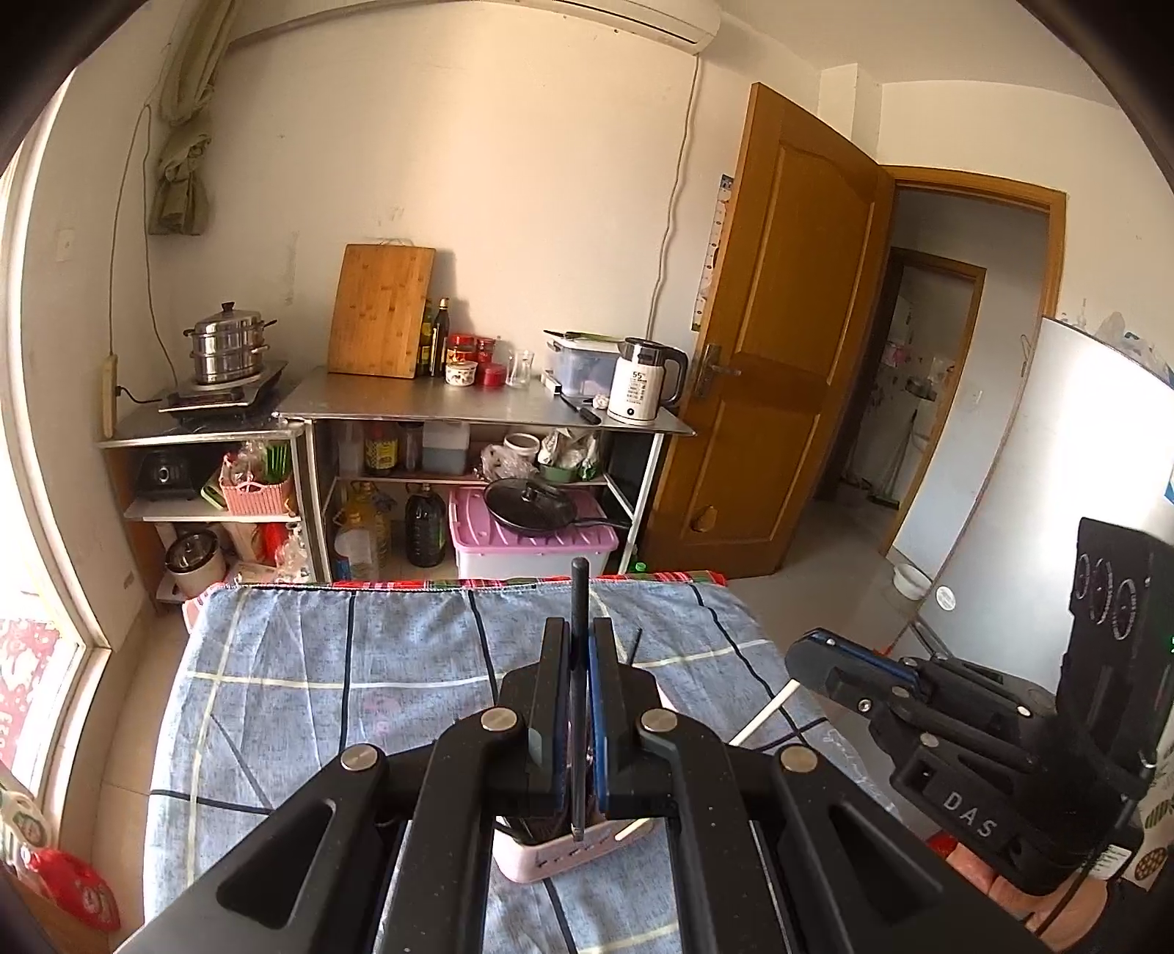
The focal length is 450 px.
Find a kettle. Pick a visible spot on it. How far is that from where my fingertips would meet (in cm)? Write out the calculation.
Where the fingertips would meet: at (581, 631), depth ≈ 13.1 cm
Kettle: at (637, 382), depth ≈ 122.8 cm
Ahead = object depth - fingertip depth = 122.8 - 13.1 = 109.7 cm
Right of the fingertips ≈ 15.7 cm
Down from the fingertips ≈ -40.4 cm
Distance = sqrt(ahead^2 + right^2 + down^2) = sqrt(109.7^2 + 15.7^2 + (-40.4)^2) = 118.0 cm
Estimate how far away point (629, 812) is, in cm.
6.5
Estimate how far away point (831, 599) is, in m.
1.973
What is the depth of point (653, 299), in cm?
155.5
